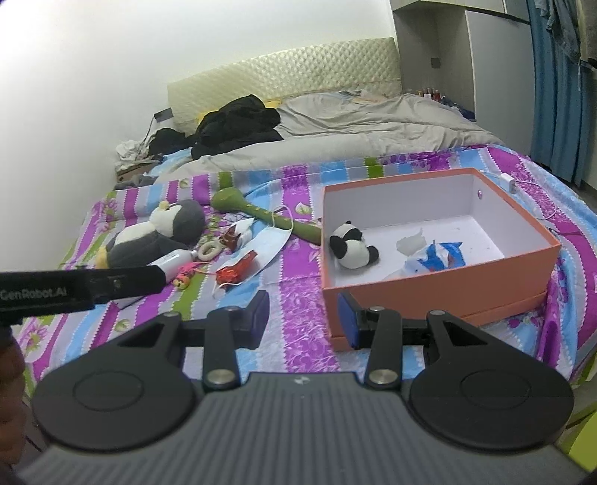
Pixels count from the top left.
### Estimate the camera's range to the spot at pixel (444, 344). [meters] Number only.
0.065

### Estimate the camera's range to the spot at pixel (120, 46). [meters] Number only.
1.585

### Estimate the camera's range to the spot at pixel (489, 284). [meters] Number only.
0.288

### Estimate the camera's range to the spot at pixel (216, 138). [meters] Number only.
1.202

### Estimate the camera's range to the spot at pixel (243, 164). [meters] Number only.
0.901

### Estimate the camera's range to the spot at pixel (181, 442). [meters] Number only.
0.035

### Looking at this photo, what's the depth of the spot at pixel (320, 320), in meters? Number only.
0.394

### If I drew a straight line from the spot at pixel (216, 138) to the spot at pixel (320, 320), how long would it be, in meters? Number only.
1.072

